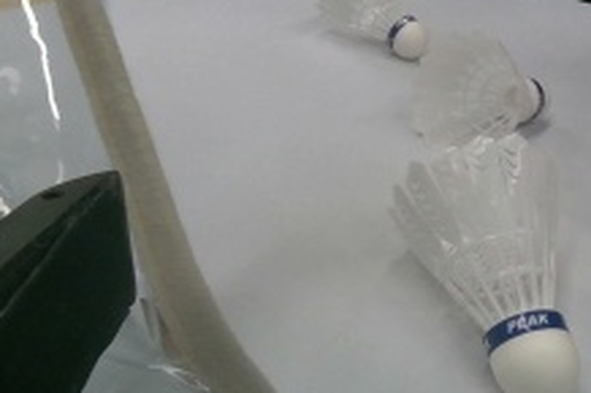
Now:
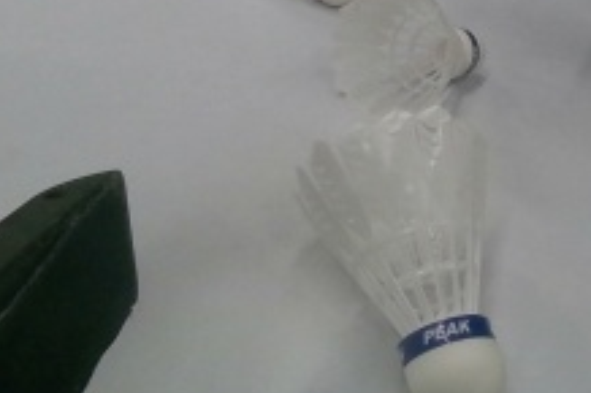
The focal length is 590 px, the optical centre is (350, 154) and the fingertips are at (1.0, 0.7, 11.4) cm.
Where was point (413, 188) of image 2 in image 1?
[497, 202]
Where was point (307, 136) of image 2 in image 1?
[394, 166]
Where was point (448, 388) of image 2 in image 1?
[528, 373]
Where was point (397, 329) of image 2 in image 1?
[481, 325]
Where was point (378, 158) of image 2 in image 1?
[466, 176]
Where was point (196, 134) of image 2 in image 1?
[292, 166]
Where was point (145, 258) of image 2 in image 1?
[256, 268]
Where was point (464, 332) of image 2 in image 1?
[543, 323]
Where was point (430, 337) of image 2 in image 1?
[513, 326]
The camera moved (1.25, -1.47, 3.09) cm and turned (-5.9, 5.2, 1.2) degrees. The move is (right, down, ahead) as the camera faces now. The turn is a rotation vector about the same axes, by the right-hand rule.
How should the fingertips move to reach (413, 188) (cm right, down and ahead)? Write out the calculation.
Match in image 1: (497, 202)
Lens distortion: small
With the camera's turn undone = (497, 202) rotated by (5.9, -5.2, -1.2) degrees = (441, 138)
Shift in y = 138 - 188 = -50 px
Pixels from centre = 138 - 154 = -16 px
Depth = (focal length × move down - pixels from centre × move ahead) / shift = (590 × (-1.47) - (-16) × 3.09) / (-50) = (-867.3 - (-49.44)) / (-50) = -817.86 / (-50) = 16.4 cm
Right of the camera = (x - centre x) × depth / focal length = (413 - 350) × 16.4 / 590 = 1.8 cm
Down from the camera = (y - centre y) × depth / focal length = (188 - 154) × 16.4 / 590 = 0.9 cm
Offset = (right, down, depth) - fingertips = (1.8, 0.9, 16.4) - (1.0, 0.7, 11.4) = (0.8, 0.2, 5.0) cm
Would the fingertips close on that exact spot? no
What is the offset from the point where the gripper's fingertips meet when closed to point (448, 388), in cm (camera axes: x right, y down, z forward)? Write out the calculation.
Match in image 1: (528, 373)
Lens distortion: small
With the camera's turn undone = (528, 373) rotated by (5.9, -5.2, -1.2) degrees = (470, 299)
Shift in y = 299 - 388 = -89 px
Pixels from centre = 299 - 154 = 145 px
Depth = (focal length × move down - pixels from centre × move ahead) / shift = (590 × (-1.47) - 145 × 3.09) / (-89) = (-867.3 - 448.05) / (-89) = -1315.35 / (-89) = 14.8 cm
Right of the camera = (x - centre x) × depth / focal length = (448 - 350) × 14.8 / 590 = 2.5 cm
Down from the camera = (y - centre y) × depth / focal length = (388 - 154) × 14.8 / 590 = 5.9 cm
Offset = (right, down, depth) - fingertips = (2.5, 5.9, 14.8) - (1.0, 0.7, 11.4) = (1.5, 5.2, 3.4) cm
Would the fingertips close on that exact spot? no
